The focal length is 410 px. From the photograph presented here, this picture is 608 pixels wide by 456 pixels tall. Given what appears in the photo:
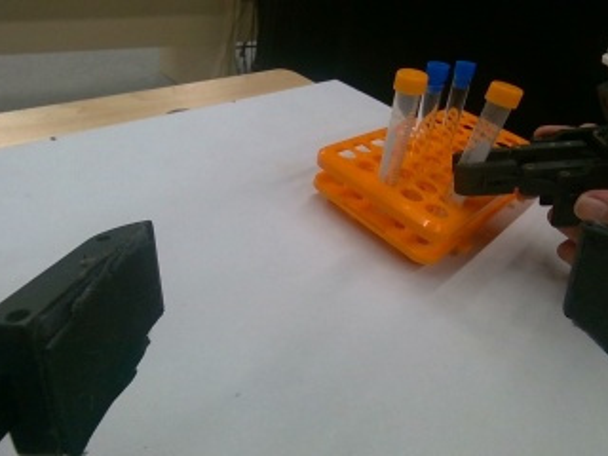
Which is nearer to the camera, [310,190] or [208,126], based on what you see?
[310,190]

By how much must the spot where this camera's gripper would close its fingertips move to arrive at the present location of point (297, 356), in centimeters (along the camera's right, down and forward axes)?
(-1.7, 6.7, 12.6)

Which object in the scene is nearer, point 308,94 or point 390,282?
point 390,282

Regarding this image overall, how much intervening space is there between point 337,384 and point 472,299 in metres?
0.133

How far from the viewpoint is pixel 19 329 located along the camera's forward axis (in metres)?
0.057

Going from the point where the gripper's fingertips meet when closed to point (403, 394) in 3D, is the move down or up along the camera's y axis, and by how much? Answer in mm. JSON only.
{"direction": "down", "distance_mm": 87}

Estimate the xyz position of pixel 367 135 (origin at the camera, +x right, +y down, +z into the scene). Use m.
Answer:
(0.058, -0.083, 0.371)

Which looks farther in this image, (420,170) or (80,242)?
(420,170)

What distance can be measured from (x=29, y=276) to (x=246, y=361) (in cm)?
13.9

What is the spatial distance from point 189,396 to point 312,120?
0.357m

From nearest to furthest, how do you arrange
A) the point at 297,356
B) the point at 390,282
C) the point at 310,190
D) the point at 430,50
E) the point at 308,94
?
the point at 297,356, the point at 390,282, the point at 310,190, the point at 308,94, the point at 430,50

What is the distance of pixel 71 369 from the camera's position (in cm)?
6.4

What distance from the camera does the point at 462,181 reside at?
0.923ft

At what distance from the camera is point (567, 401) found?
0.246 meters

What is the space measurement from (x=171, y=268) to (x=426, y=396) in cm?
17.6

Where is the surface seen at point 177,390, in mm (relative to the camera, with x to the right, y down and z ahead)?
(-64, 82, 211)

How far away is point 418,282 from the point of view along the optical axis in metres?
0.306

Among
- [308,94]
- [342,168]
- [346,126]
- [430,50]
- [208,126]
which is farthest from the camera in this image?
[430,50]

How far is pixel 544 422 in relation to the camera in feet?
0.763

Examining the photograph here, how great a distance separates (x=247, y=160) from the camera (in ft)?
1.291

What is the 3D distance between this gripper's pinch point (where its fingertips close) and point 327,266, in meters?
0.190

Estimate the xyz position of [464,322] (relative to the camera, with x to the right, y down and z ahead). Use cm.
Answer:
(11.2, 6.5, 28.3)

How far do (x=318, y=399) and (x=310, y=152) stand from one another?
0.875 ft

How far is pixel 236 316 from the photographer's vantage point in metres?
0.253

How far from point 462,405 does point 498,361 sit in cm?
4.7

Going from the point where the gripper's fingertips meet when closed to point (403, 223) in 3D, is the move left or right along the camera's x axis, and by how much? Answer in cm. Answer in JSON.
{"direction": "right", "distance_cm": 5.8}

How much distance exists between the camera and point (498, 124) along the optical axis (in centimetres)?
26.2
